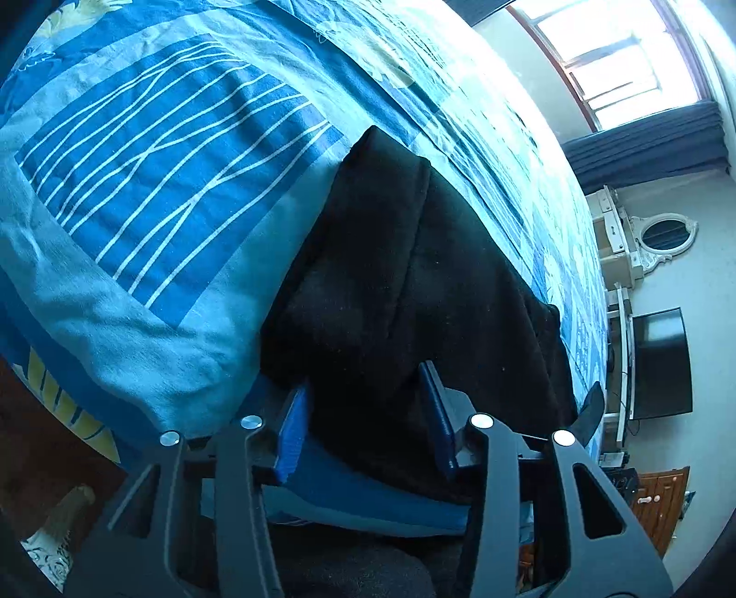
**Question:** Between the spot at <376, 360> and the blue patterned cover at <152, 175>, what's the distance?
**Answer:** 12.7 centimeters

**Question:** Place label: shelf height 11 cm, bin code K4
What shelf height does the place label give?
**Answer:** 11 cm

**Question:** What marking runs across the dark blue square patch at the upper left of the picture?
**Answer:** White wavy lines

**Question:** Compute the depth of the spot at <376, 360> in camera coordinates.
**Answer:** 11.1 centimeters

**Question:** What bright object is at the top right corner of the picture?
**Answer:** A window

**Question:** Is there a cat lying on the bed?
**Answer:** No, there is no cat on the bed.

